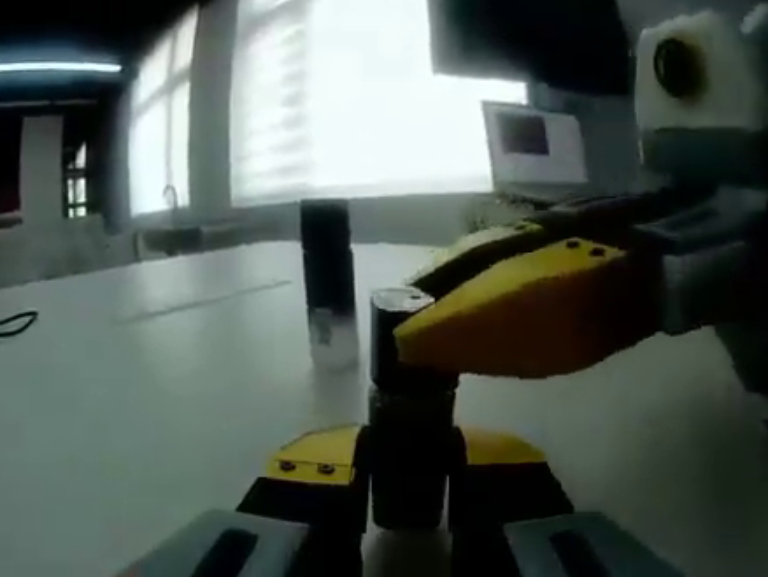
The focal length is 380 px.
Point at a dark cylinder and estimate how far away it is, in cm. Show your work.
Pixel: (411, 395)
Edge pixels: (368, 407), (451, 410)
Apparent size = sqrt((451 - 368)**2 + (410 - 407)**2) = 83 px
True size ~ 2.3 cm
Distance from the camera = focal length * true size / apparent size = 380 * 2.3 / 83 = 10.5 cm
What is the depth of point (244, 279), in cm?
60.9
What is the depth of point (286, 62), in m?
1.73
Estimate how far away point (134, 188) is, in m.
3.02
